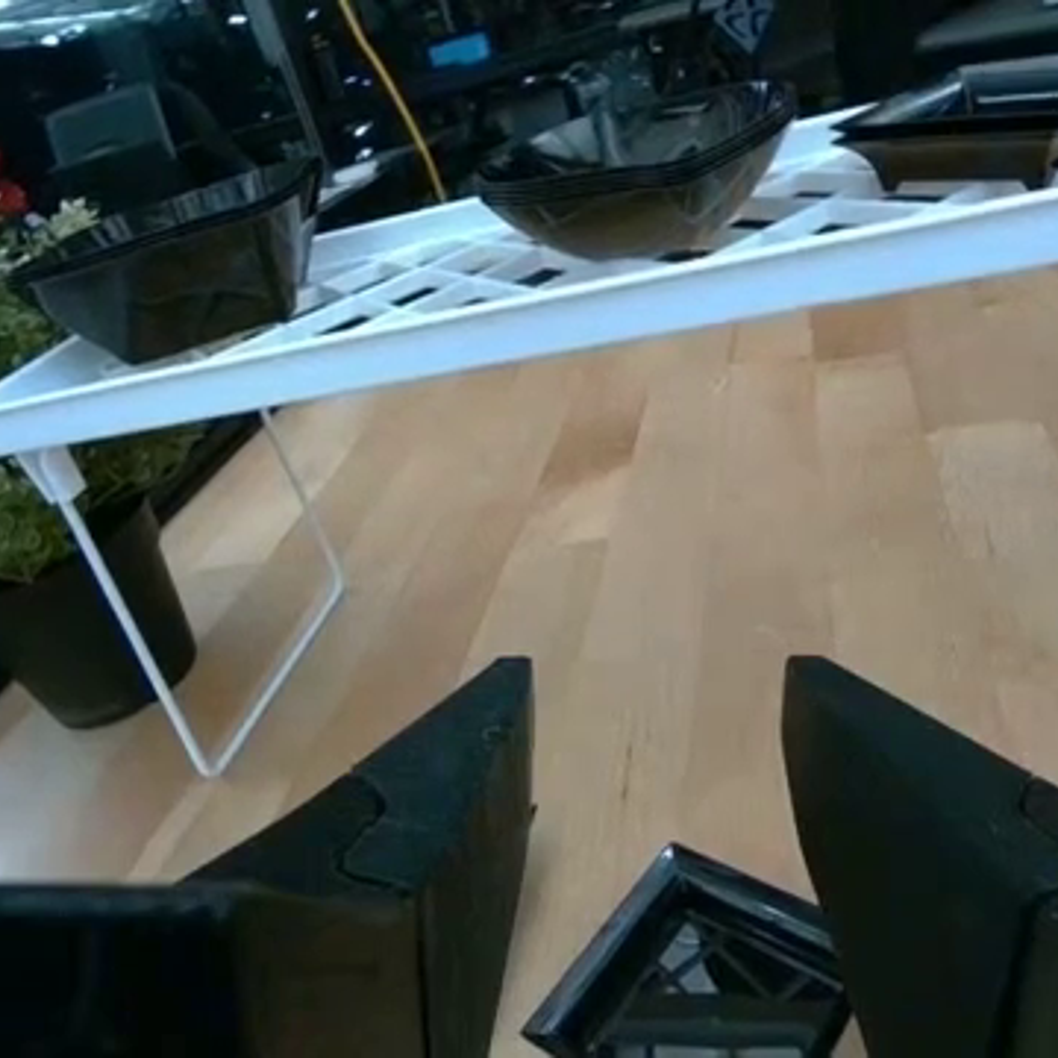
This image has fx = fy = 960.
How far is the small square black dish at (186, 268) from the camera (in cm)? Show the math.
True size ≈ 8.0 cm
Opposite edges: (52, 314), (312, 230)
Size in the image = sqrt((312 - 52)^2 + (314 - 230)^2) = 273 px
Depth = focal length * true size / size in the image = 960 * 8.0 / 273 = 28.1 cm
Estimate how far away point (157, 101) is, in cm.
275.0
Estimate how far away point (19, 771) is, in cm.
38.6
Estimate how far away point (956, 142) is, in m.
0.236
